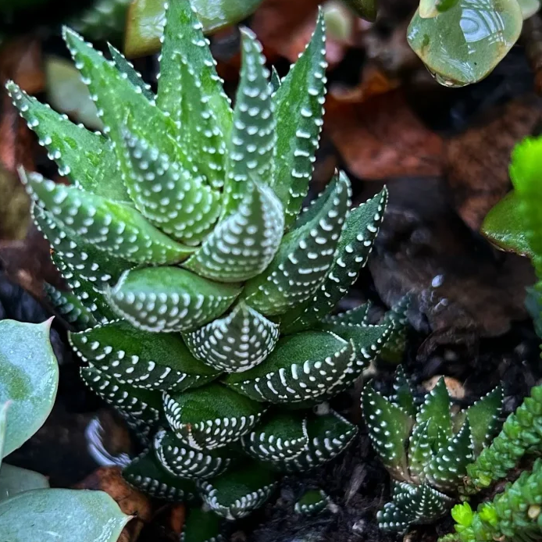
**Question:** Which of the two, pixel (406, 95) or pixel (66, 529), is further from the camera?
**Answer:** pixel (406, 95)

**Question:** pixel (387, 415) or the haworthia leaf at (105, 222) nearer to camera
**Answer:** the haworthia leaf at (105, 222)

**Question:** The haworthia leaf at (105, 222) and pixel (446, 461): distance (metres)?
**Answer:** 0.102 m

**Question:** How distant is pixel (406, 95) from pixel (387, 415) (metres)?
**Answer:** 0.108 m

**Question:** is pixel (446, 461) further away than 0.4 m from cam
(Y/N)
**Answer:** N

